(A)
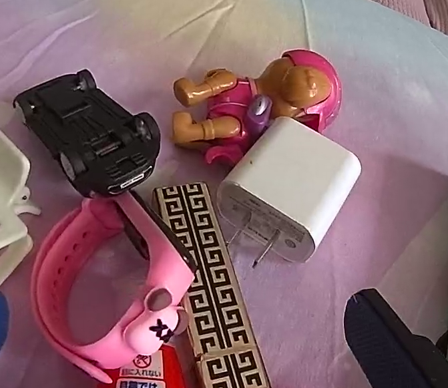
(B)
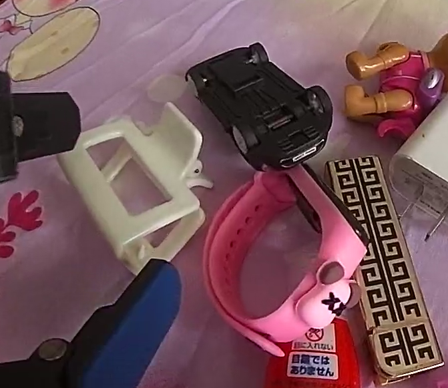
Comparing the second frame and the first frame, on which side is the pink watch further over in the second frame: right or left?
Right

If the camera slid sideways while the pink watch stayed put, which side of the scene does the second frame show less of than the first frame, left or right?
Right

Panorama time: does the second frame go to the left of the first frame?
Yes

